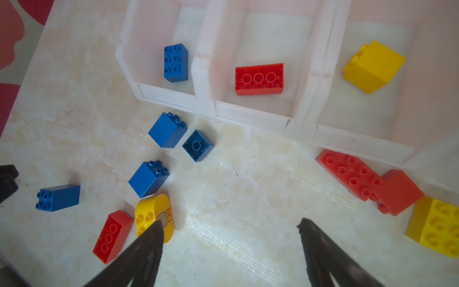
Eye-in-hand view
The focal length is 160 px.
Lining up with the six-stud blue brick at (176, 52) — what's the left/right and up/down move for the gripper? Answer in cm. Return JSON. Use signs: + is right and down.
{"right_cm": -8.5, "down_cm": -9.0}

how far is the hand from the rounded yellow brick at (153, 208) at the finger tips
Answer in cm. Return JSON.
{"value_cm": 16.7}

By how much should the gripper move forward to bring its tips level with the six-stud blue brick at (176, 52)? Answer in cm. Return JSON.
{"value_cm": 21.3}

